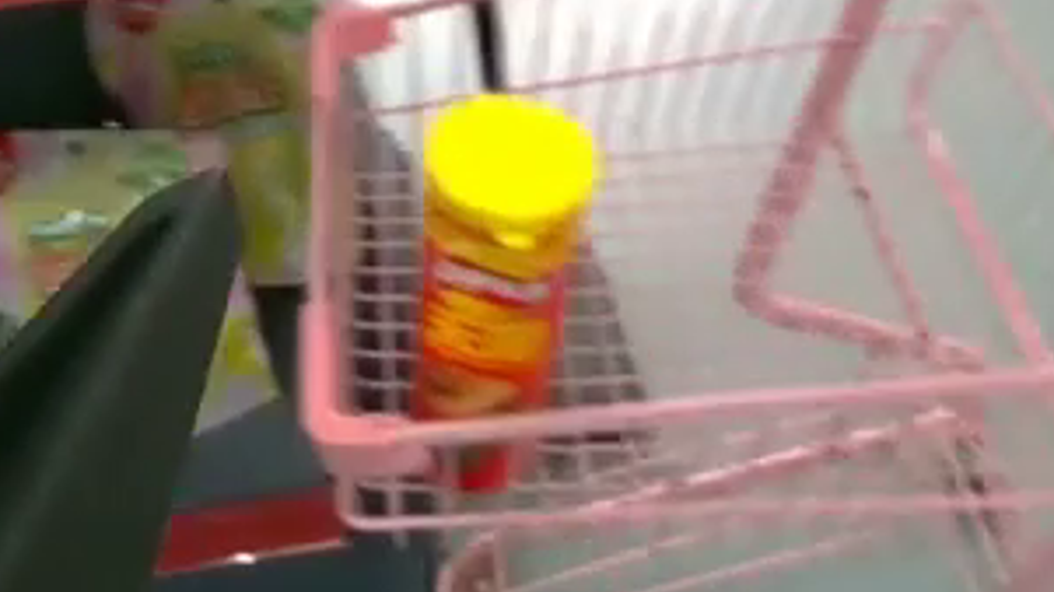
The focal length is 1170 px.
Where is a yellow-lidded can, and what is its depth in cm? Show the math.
Pixel: (509, 162)
Edge pixels: (424, 253), (567, 260)
Size in pixels = sqrt((567 - 424)^2 + (260 - 253)^2) = 143 px
True size: about 6.1 cm
Depth = focal length * true size / size in pixels = 1170 * 6.1 / 143 = 49.9 cm
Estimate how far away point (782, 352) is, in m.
1.48
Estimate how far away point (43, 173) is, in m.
0.66
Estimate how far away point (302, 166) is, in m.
0.79
